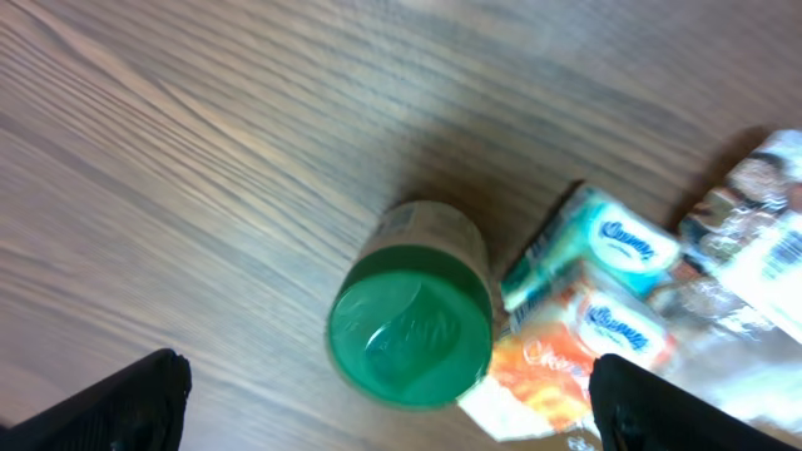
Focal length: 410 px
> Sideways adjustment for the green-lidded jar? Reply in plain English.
The lateral shift required before the jaws line up with the green-lidded jar is 0.2 inches right.
